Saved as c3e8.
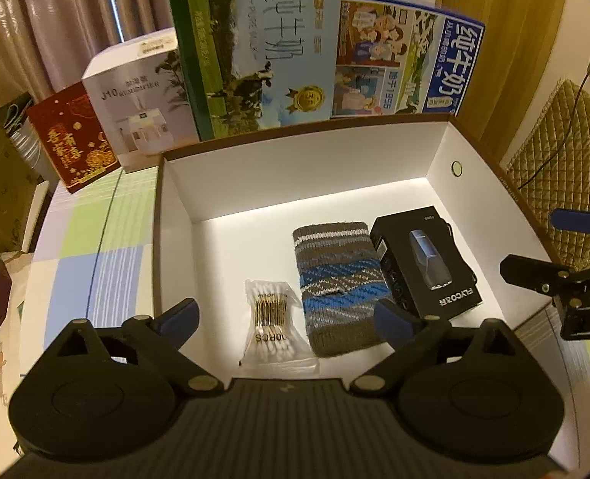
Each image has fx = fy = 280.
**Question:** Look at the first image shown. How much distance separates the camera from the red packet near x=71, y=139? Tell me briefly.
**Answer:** Depth: 30.2 centimetres.

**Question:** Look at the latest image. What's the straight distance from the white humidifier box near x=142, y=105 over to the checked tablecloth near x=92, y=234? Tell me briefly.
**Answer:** Roughly 19.0 centimetres in a straight line.

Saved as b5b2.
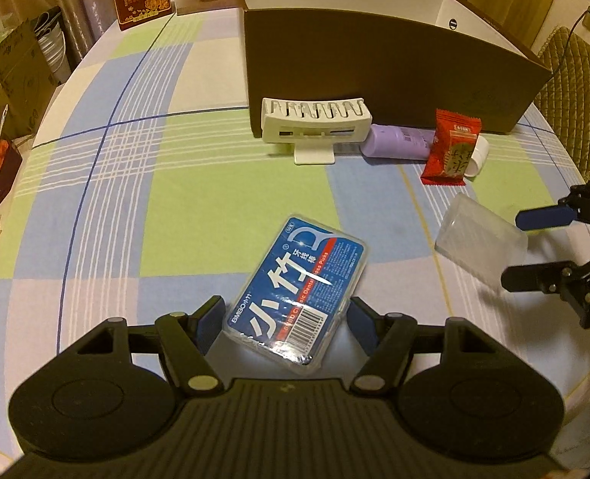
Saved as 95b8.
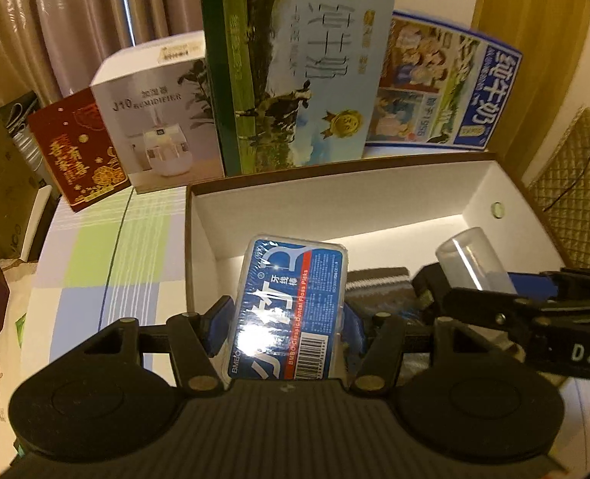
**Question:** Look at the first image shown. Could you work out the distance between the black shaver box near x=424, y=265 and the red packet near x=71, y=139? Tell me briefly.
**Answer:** Roughly 48.7 centimetres.

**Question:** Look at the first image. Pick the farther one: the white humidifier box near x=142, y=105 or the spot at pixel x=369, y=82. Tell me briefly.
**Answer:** My answer is the spot at pixel x=369, y=82.

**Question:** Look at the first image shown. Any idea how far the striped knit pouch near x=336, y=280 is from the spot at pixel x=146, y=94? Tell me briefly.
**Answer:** About 32.2 centimetres.

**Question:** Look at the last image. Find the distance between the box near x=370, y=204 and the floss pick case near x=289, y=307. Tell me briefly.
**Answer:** About 18.3 centimetres apart.

